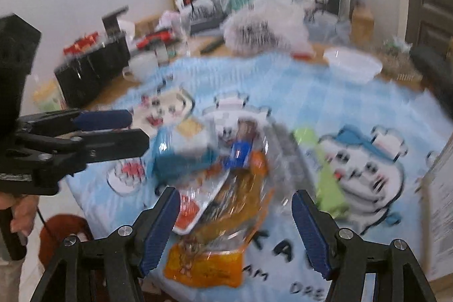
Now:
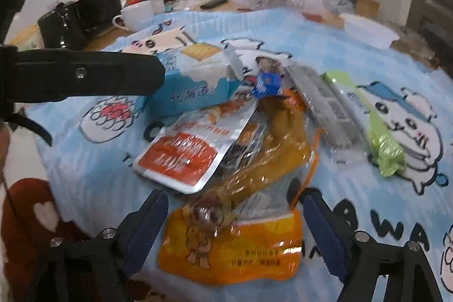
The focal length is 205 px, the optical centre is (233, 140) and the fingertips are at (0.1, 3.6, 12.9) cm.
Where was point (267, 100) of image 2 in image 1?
[236, 170]
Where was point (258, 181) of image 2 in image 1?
[222, 228]
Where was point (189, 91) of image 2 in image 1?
[182, 161]
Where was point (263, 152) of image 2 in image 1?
[229, 208]
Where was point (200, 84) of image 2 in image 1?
[189, 158]
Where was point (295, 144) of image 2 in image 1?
[249, 203]
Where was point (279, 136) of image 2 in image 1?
[241, 196]
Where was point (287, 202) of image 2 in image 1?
[243, 241]
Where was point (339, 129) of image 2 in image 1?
[291, 187]
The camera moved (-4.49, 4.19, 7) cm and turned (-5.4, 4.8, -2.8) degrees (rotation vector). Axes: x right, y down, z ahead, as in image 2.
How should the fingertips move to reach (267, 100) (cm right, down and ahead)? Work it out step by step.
Match in image 1: (236, 170)
Lens distortion: small
Without the rotation = (236, 170) rotated by (5.4, -4.8, 2.8) degrees = (218, 150)
Parallax in y = 150 - 100 = 50 px
Pixels from centre = 150 - 140 = 10 px
Depth = (focal length * move down - pixels from centre * move ahead) / parallax = (205 * 4.19 - 10 * 7) / 50 = (858.95 - 70) / 50 = 788.95 / 50 = 15.8 cm
Right of the camera = (x - centre x) * depth / focal length = (267 - 233) * 15.8 / 205 = 2.6 cm
Down from the camera = (y - centre y) * depth / focal length = (100 - 140) * 15.8 / 205 = -3.1 cm
Offset = (right, down, depth) - fingertips = (2.6, -3.1, 15.8) - (0.1, 3.6, 12.9) = (2.5, -6.7, 2.9) cm
Would closing now pinch that exact spot? no
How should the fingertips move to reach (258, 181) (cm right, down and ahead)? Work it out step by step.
Match in image 1: (222, 228)
Lens distortion: small
Without the rotation = (222, 228) rotated by (5.4, -4.8, 2.8) degrees = (202, 206)
Parallax in x = 202 - 258 = -56 px
Pixels from centre = 202 - 233 = -31 px
Depth = (focal length * move right - pixels from centre * move ahead) / parallax = (205 * (-4.49) - (-31) * 7) / (-56) = (-920.45 - (-217)) / (-56) = -703.45 / (-56) = 12.6 cm
Right of the camera = (x - centre x) * depth / focal length = (258 - 233) * 12.6 / 205 = 1.5 cm
Down from the camera = (y - centre y) * depth / focal length = (181 - 140) * 12.6 / 205 = 2.5 cm
Offset = (right, down, depth) - fingertips = (1.5, 2.5, 12.6) - (0.1, 3.6, 12.9) = (1.4, -1.1, -0.3) cm
Would closing now pinch that exact spot? maybe
